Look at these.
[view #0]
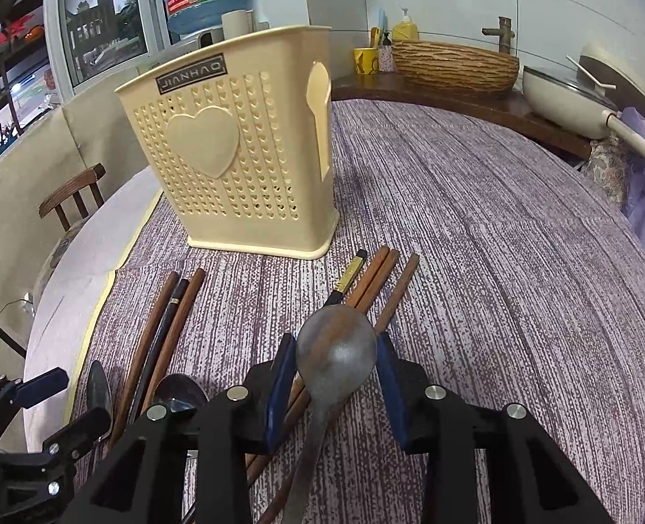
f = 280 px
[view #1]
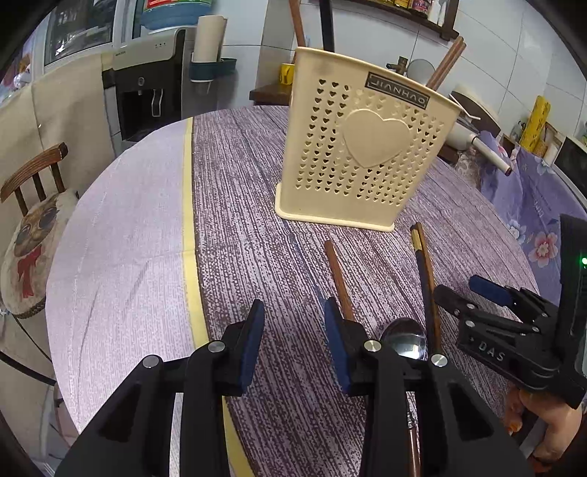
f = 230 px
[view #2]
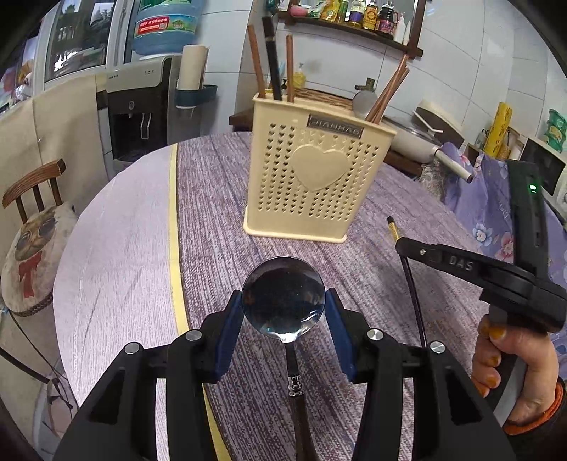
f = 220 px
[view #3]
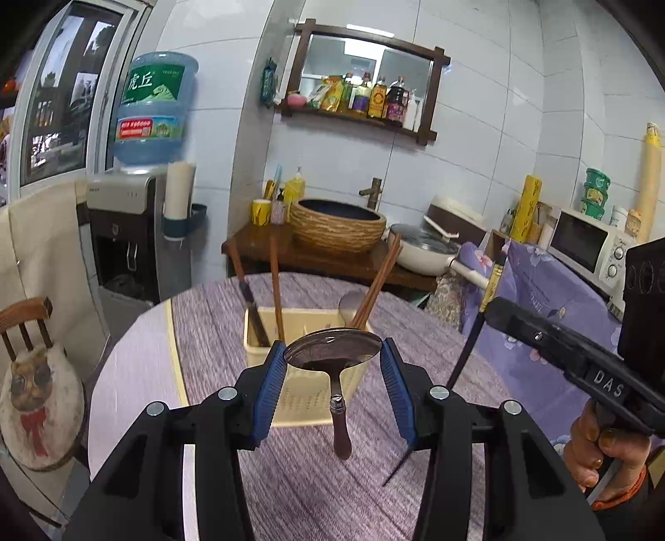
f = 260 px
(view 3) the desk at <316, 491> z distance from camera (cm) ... 22.5
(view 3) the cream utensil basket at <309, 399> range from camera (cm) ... 28.5
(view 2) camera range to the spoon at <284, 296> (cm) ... 11.1
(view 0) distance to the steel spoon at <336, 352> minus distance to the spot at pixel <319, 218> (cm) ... -7.6
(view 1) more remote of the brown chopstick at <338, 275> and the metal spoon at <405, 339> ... brown chopstick
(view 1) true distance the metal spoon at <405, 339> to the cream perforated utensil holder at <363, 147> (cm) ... 14.4
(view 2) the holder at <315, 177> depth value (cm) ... 20.8
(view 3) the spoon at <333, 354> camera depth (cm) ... 11.3
